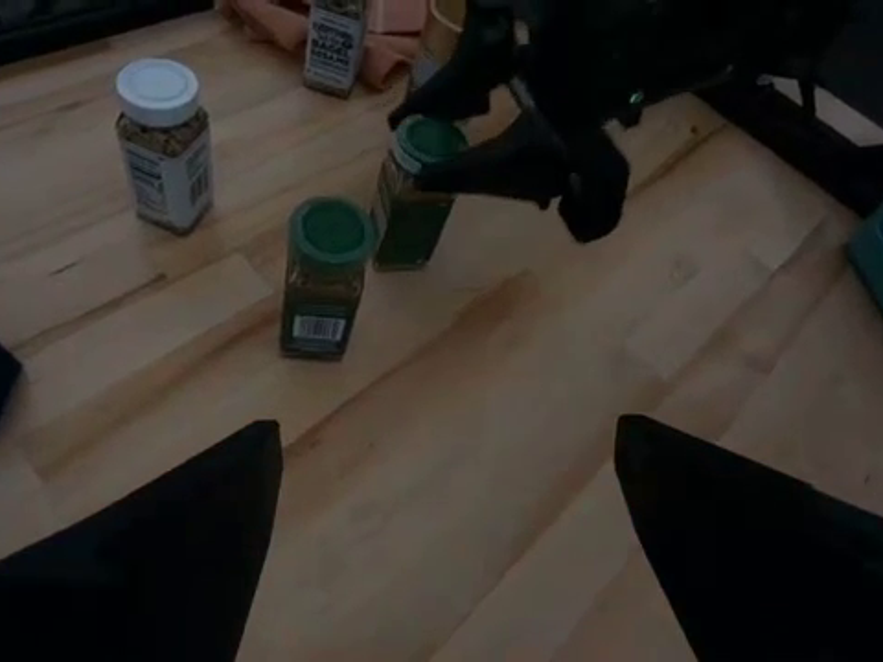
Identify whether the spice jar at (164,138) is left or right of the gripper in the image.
left
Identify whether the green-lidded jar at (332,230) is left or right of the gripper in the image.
left
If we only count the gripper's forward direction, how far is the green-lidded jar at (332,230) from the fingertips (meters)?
0.216 meters
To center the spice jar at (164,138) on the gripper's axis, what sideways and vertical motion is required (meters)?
left by 0.147 meters and up by 0.046 meters
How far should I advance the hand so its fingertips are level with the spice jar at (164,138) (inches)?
10.6 inches
